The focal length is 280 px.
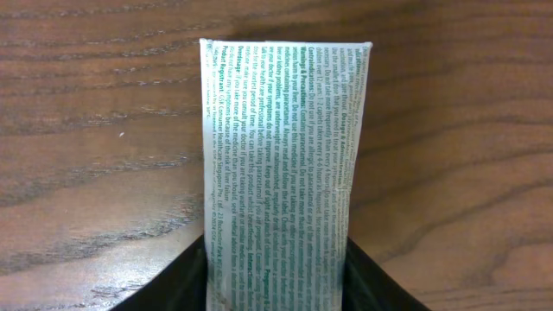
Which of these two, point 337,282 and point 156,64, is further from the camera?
point 156,64

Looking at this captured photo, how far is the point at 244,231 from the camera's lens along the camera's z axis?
7.9 cm

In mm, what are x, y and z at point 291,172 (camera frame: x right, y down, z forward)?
(5, 5, 79)

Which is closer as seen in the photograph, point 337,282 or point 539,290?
point 337,282

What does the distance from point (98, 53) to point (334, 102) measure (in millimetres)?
85

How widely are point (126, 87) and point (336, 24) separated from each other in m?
0.082

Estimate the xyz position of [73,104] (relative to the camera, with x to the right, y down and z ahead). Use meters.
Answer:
(-0.072, -0.018, 0.100)

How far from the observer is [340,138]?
3.12 inches

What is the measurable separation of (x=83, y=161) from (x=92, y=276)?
42 mm

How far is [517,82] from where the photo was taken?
114 millimetres

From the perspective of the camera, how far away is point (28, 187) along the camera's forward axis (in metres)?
0.099

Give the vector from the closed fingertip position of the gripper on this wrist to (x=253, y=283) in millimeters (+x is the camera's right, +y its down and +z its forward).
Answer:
(-6, 2, -16)

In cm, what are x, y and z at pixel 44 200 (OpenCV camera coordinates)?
(-8.3, 1.7, 10.0)

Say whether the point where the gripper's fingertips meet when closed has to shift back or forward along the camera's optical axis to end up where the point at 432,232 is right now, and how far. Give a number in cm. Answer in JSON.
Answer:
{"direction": "forward", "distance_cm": 1.8}

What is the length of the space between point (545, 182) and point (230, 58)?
0.449 feet

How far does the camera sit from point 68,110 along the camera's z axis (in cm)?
10.0

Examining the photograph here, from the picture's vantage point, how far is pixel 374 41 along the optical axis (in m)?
0.108

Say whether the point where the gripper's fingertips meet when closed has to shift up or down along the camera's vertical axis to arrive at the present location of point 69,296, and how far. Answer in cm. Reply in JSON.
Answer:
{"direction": "down", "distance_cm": 1.7}

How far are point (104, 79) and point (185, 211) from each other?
0.056m

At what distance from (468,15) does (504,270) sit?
106mm

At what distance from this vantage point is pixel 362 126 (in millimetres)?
109

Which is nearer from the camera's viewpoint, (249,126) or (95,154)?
(249,126)

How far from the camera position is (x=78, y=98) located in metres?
0.100

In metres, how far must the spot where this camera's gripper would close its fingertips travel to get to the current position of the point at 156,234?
0.044

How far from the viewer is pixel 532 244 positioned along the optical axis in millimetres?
117
